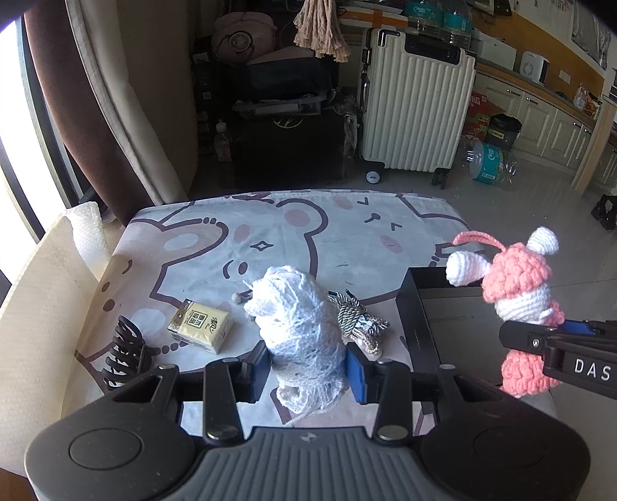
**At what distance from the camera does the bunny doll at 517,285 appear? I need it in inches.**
That's 5.7 in.

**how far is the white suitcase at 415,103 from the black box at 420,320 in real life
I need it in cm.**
74.9 cm

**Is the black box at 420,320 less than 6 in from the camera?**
no

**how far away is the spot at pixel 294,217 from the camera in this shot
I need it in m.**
Close to 0.520 m.

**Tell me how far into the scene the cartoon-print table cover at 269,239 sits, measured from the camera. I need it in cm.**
About 48.4 cm from the camera.

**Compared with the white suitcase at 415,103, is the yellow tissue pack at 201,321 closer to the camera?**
yes

